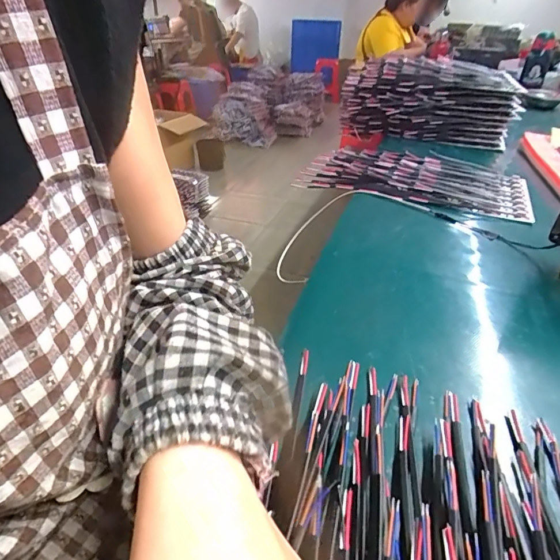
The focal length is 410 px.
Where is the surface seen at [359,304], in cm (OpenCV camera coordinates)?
(7.9, 2.4, 40.4)

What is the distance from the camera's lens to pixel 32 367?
0.161 m

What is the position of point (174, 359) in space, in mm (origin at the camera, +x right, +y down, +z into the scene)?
(-48, 36, 185)

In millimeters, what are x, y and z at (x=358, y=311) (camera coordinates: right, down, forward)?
(77, 31, 397)

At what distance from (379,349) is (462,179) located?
1.490 feet

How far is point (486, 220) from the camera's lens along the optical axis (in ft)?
1.975

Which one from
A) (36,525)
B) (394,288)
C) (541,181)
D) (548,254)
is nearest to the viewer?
(36,525)

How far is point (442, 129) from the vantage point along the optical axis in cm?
90.0

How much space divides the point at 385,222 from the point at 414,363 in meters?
0.266

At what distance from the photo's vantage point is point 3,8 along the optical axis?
0.148m

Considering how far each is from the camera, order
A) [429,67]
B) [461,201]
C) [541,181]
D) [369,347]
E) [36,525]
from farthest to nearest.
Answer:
[429,67]
[541,181]
[461,201]
[369,347]
[36,525]

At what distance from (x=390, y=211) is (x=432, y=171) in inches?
7.26

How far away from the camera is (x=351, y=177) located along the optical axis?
2.233 feet

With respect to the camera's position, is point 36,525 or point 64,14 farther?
point 36,525

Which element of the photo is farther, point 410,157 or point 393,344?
point 410,157

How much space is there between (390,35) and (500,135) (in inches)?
75.67

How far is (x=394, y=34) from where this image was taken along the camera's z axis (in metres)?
2.399

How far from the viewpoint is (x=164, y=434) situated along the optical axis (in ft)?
0.527

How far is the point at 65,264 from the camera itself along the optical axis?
17.5 cm

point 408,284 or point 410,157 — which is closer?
point 408,284

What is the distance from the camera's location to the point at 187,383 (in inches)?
7.25

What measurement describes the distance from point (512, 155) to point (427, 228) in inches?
19.78
